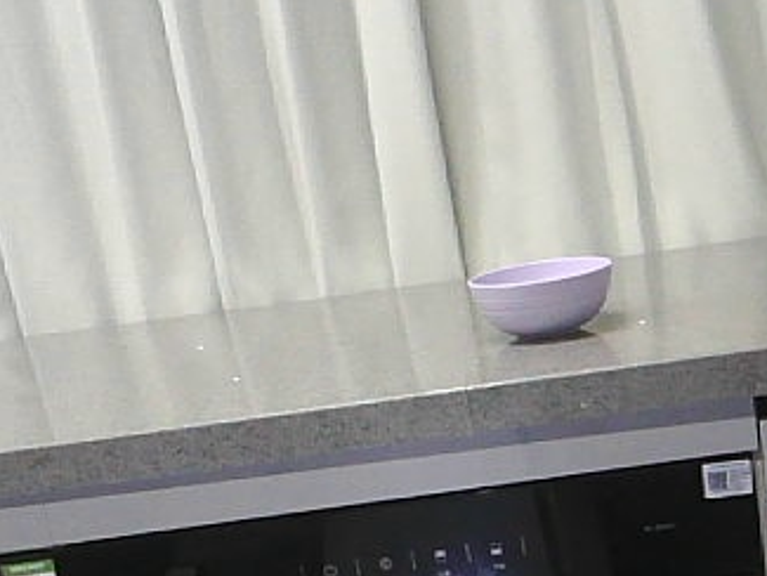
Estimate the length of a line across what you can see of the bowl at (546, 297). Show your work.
True size ~ 11.2 cm
Edge pixels: (483, 310), (608, 285)
Size in pixels = sqrt((608 - 483)**2 + (310 - 285)**2) = 127 px
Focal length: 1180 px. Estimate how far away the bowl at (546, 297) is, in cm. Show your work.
Depth = focal length * true size / size in pixels = 1180 * 11.2 / 127 = 104.1 cm
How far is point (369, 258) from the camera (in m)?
1.537
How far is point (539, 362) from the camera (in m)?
0.971
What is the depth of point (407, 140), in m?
1.476
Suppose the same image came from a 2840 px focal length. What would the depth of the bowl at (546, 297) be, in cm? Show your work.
Depth = focal length * true size / size in pixels = 2840 * 11.2 / 127 = 250.5 cm
